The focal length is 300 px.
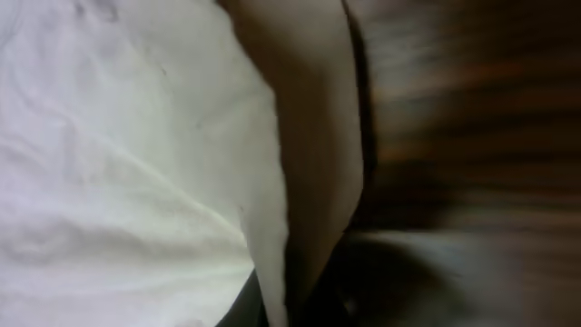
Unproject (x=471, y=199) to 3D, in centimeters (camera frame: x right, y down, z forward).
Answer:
(4.8, 1.0, 7.7)

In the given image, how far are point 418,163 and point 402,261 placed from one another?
0.035 meters

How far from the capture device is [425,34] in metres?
0.066

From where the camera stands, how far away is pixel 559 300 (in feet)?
0.254

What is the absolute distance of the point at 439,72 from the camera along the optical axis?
0.068 metres

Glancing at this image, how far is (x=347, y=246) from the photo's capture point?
101mm

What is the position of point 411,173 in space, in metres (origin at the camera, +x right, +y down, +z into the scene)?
(0.034, 0.003, 0.081)

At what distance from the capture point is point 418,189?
0.271 ft

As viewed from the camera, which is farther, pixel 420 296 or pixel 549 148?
pixel 420 296

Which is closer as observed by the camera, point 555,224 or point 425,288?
point 555,224

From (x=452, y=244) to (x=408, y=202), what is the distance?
0.018 m

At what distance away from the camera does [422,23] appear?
66mm

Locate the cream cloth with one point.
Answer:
(119,182)

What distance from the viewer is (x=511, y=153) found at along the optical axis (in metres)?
0.069

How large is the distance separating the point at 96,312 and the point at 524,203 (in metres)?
0.222

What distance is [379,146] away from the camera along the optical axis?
8.2 centimetres

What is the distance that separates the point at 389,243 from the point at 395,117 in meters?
0.041
